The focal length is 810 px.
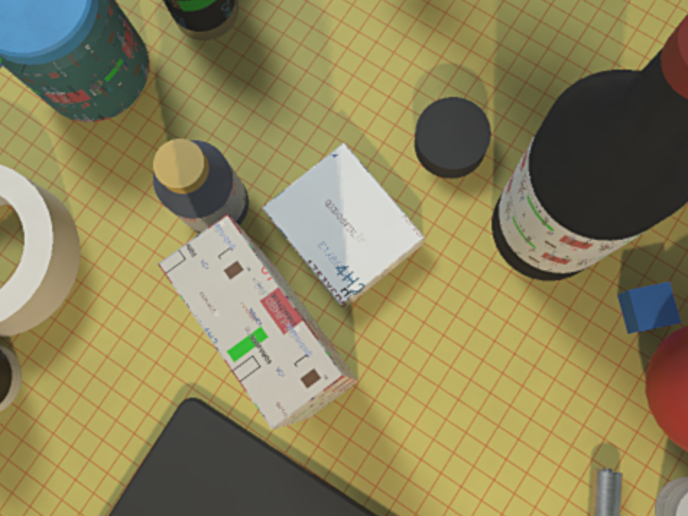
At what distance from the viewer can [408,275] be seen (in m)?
0.557

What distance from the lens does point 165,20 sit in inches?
23.52

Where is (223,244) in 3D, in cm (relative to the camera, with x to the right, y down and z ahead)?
(-5.6, -0.6, 37.7)

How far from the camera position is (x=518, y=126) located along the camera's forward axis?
57.0cm

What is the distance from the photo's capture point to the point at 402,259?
550 mm

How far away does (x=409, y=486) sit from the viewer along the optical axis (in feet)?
1.755

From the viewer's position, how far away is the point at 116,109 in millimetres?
572

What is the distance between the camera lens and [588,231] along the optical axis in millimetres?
392

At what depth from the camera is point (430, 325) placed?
0.551m

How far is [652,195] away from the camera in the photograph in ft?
1.145
